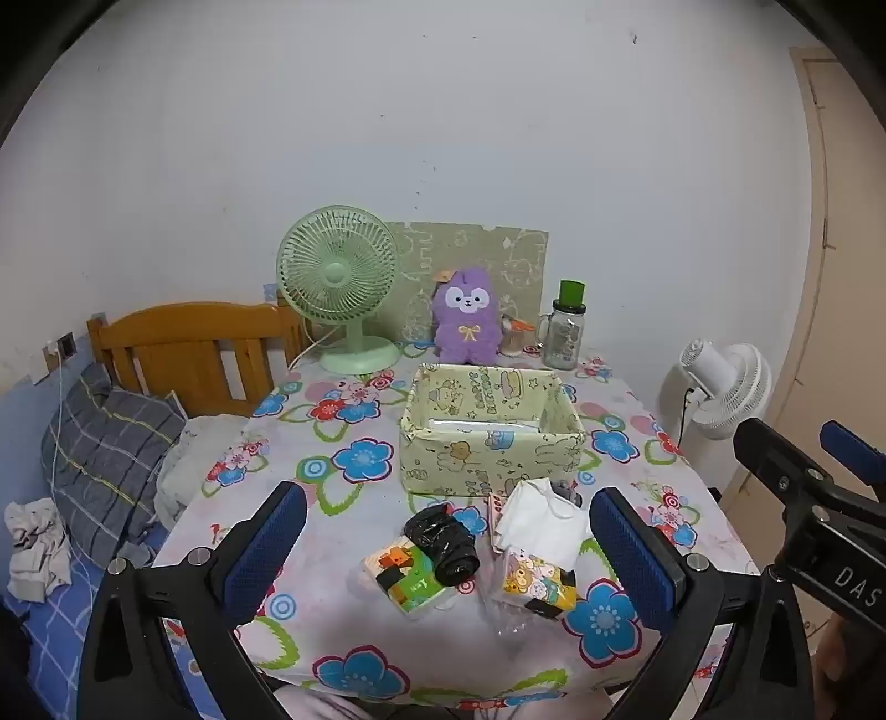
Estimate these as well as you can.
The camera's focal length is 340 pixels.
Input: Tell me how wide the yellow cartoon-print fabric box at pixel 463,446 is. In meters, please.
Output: The yellow cartoon-print fabric box at pixel 463,446: about 0.193 meters.
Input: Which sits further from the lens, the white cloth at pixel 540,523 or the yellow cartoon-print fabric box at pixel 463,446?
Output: The yellow cartoon-print fabric box is the farther one.
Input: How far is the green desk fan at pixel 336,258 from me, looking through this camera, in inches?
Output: Maybe 19.8 inches.
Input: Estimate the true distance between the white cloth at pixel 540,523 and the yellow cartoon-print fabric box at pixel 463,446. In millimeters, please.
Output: About 108 millimeters.
